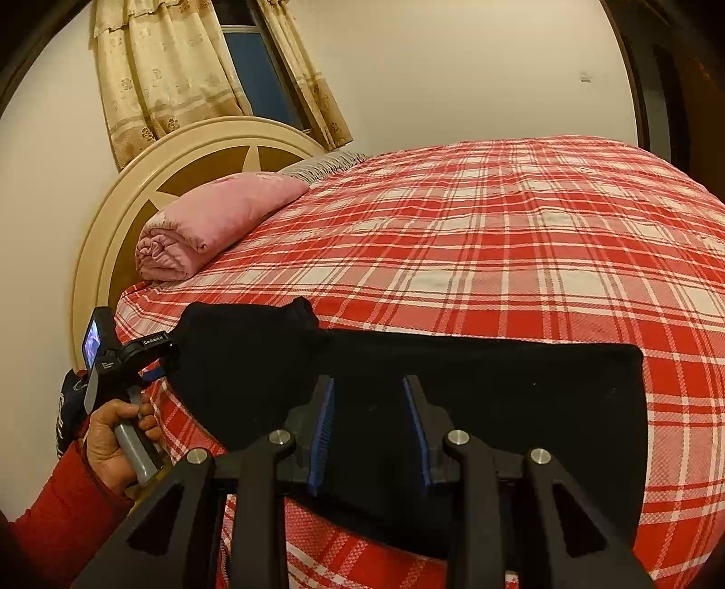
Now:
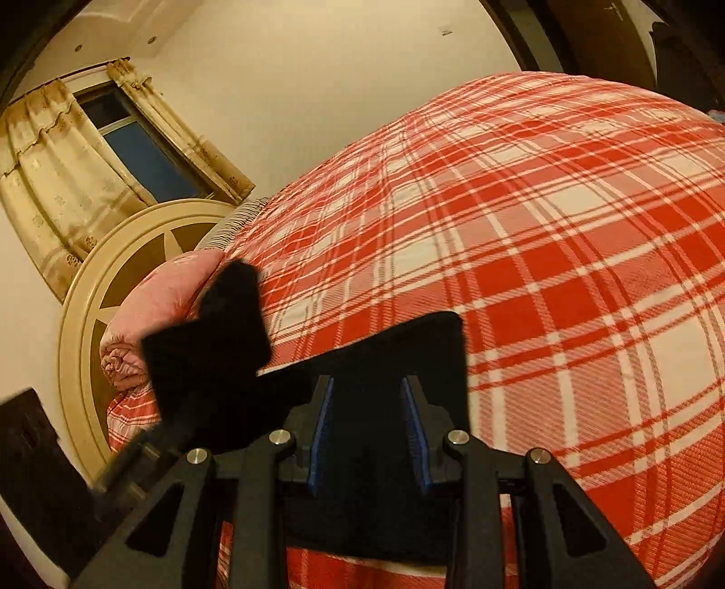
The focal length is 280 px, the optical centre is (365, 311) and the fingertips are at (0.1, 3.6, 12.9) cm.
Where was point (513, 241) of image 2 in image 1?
[663, 312]
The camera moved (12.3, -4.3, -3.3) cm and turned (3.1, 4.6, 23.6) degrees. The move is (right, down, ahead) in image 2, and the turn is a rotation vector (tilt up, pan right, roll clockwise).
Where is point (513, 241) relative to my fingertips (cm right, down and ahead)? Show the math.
In image 1: (663, 312)
Lens distortion: too large to triangulate
Estimated depth ≈ 20.1 cm
Right of the camera ≈ 12.1 cm
Down from the camera ≈ -5.7 cm
From the fingertips = (right, down, depth) − fingertips = (12.1, -5.7, 20.1) − (0.1, 3.6, 12.9) = (12.0, -9.3, 7.2) cm
Between the fingers? no
